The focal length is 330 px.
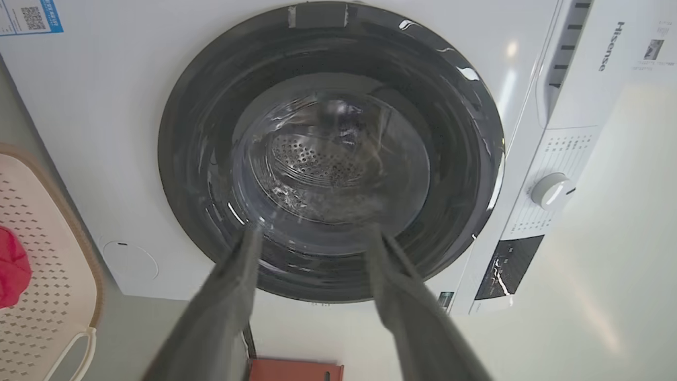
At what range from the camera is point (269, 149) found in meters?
0.484

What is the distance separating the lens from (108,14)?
0.354 m

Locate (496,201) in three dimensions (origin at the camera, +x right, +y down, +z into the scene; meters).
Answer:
(0.216, 0.016, 0.462)

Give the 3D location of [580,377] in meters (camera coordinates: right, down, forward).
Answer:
(0.874, 0.678, 1.205)

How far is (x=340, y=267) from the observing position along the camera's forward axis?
1.866 ft

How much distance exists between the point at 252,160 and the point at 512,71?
358 millimetres

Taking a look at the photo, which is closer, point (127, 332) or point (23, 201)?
point (23, 201)

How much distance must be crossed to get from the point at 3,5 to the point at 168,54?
21.6 cm

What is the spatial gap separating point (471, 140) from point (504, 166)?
61 millimetres

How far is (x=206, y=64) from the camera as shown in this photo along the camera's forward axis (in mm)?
363

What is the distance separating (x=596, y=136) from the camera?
43.9cm

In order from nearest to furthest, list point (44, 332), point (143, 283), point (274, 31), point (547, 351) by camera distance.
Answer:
point (274, 31) < point (44, 332) < point (143, 283) < point (547, 351)

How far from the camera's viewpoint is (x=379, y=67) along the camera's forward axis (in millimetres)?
372

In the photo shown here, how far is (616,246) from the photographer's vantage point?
82.7 centimetres

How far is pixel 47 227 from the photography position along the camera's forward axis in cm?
39.2

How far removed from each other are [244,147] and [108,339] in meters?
0.558

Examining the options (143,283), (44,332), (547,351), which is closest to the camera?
(44,332)

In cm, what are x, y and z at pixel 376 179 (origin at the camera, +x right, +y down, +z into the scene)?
(5.8, -1.7, 51.6)

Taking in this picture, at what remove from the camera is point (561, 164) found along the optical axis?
18.22 inches

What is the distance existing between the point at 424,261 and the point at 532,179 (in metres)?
0.197

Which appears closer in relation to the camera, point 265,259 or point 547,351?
point 265,259

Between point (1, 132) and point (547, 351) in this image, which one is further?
point (547, 351)

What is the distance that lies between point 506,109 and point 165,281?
2.140ft
